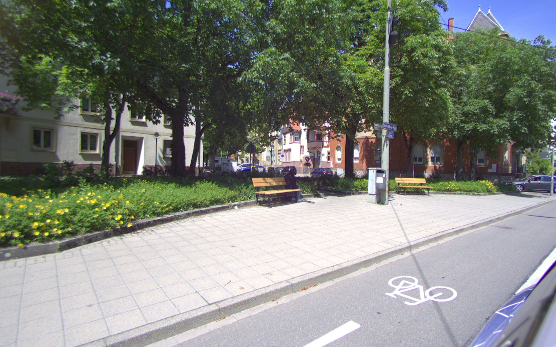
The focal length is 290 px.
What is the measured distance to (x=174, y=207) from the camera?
6733 millimetres

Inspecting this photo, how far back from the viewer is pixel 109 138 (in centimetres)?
2099

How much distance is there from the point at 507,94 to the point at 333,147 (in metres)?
24.7

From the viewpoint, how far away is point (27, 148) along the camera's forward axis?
20.0m

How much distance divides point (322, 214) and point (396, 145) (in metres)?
31.5

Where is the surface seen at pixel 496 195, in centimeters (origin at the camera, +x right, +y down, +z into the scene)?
(1243, 138, 1610)

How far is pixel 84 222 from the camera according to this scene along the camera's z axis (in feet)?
15.1

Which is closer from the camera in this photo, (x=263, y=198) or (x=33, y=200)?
(x=33, y=200)

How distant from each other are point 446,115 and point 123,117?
81.6 ft

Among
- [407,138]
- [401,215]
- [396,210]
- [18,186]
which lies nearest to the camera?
[18,186]

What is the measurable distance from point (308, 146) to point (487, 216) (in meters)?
48.7

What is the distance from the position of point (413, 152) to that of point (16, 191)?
3736 cm

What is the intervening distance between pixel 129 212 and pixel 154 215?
1.60 ft

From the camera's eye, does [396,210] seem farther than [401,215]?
Yes

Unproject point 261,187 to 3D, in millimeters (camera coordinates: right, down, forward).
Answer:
(-448, 579, 9741)

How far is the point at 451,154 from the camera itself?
3481cm

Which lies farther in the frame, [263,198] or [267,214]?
[263,198]

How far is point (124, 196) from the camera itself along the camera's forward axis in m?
6.30

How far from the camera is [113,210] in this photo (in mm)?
5104

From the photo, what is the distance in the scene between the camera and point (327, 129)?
1699 centimetres

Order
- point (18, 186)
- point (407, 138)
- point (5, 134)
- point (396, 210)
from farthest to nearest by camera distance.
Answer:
point (407, 138), point (5, 134), point (396, 210), point (18, 186)

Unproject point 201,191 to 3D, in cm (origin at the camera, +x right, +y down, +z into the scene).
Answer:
(-205, 57, 813)

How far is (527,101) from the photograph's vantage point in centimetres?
1805
